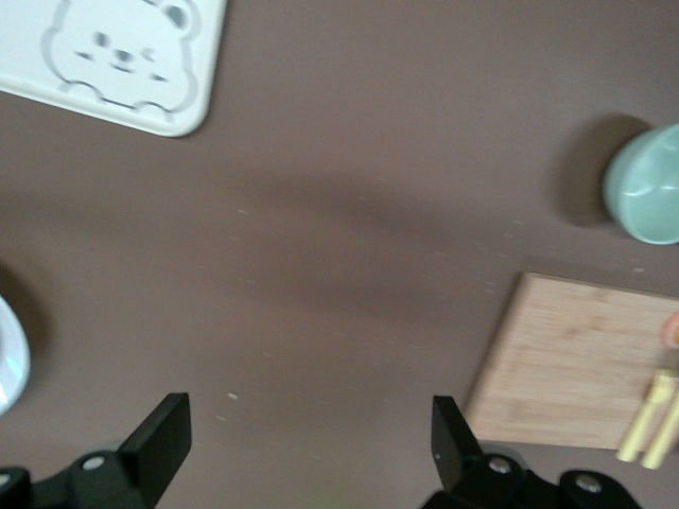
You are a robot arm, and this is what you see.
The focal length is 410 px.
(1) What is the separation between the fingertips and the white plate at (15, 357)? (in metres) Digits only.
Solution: 0.391
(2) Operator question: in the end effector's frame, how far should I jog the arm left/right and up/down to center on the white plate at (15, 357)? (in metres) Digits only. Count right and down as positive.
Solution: [-0.307, 0.067]
